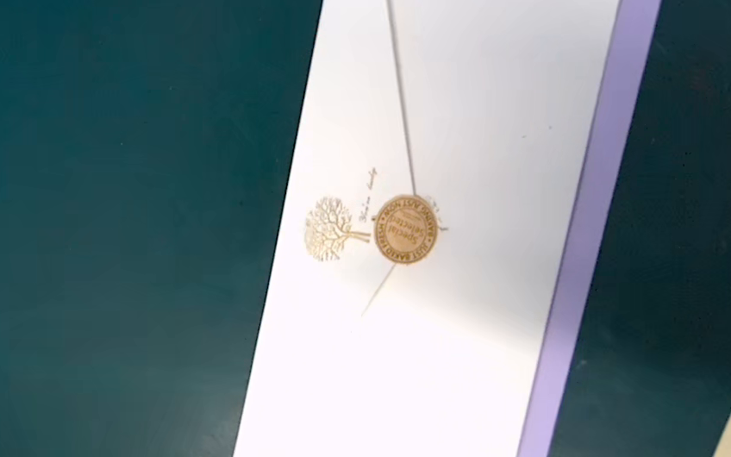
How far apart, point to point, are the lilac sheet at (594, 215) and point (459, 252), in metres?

about 0.048 metres

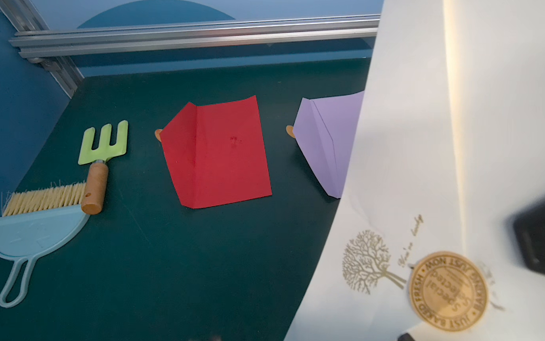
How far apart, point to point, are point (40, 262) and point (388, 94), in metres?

about 0.444 metres

